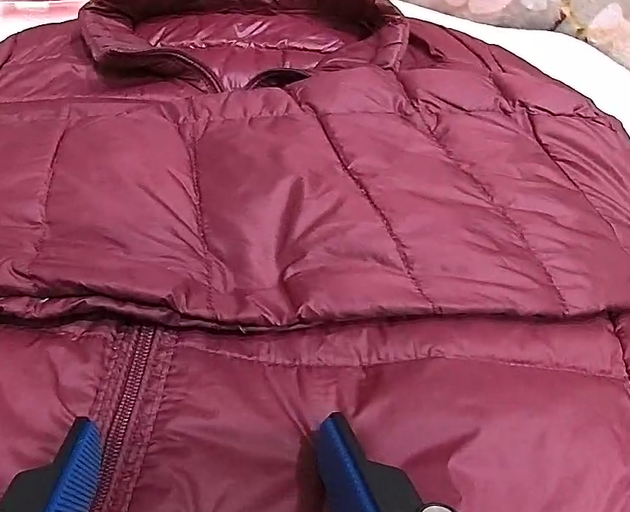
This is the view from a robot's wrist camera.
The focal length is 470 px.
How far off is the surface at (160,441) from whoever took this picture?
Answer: 12.2 cm
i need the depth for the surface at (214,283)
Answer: 16.3 cm
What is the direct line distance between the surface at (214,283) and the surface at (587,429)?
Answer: 14.5 cm
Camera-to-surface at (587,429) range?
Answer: 14.0 cm
